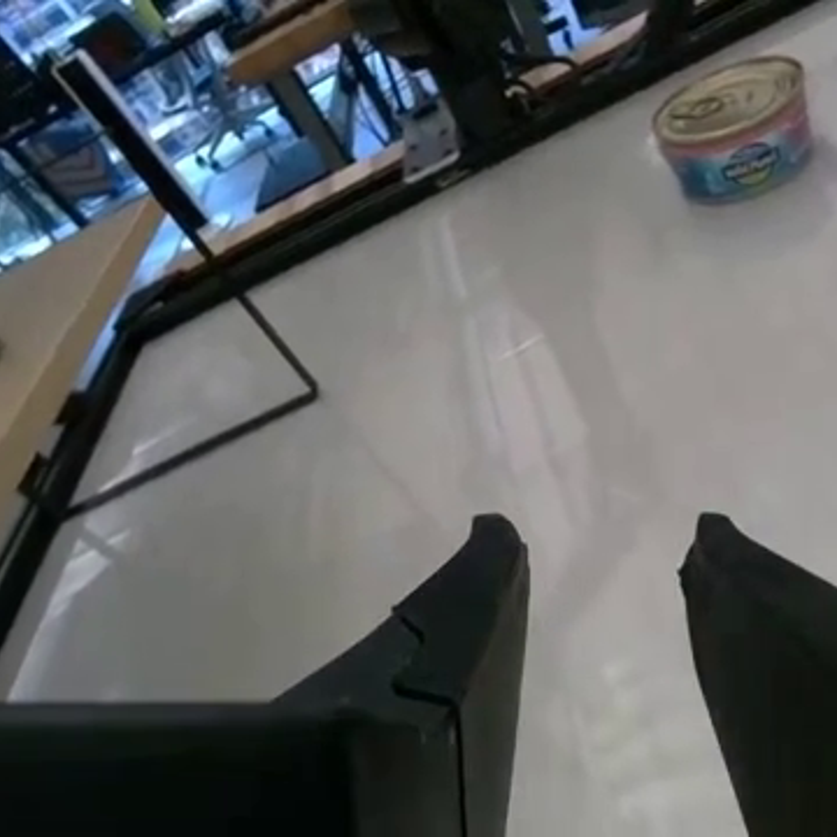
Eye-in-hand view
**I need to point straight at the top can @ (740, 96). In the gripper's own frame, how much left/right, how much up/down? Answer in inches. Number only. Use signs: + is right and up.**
+4.1, +3.4

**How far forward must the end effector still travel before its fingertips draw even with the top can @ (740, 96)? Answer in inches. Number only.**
14.1

